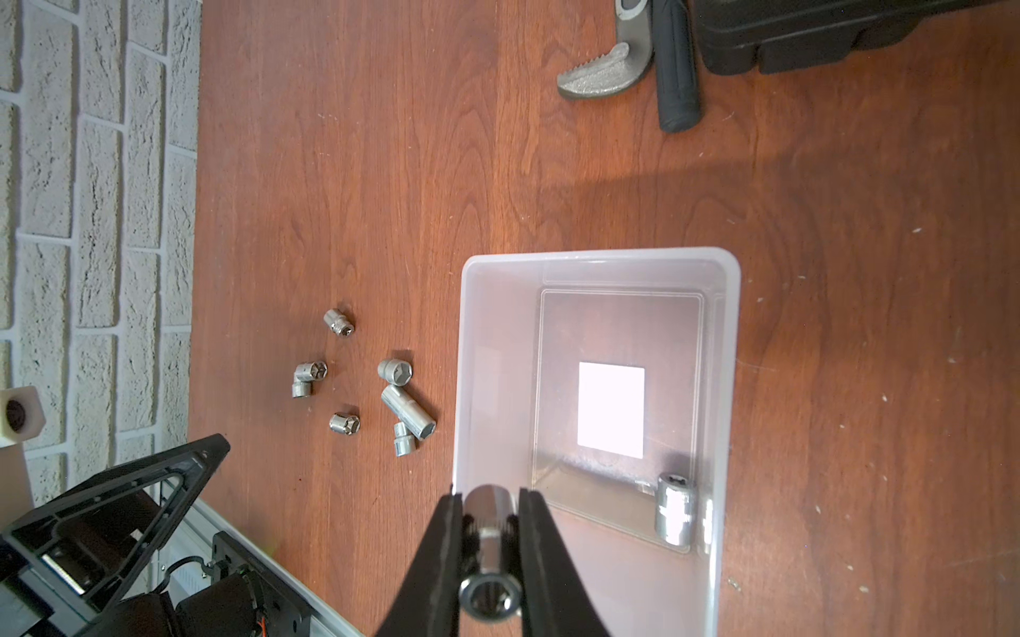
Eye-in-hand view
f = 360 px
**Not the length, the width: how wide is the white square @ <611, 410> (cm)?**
That'd be about 3.6 cm.

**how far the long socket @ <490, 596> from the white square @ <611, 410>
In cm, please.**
Around 15.1 cm.

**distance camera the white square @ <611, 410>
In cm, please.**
It's about 20.0 cm away.

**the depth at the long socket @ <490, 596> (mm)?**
64 mm.

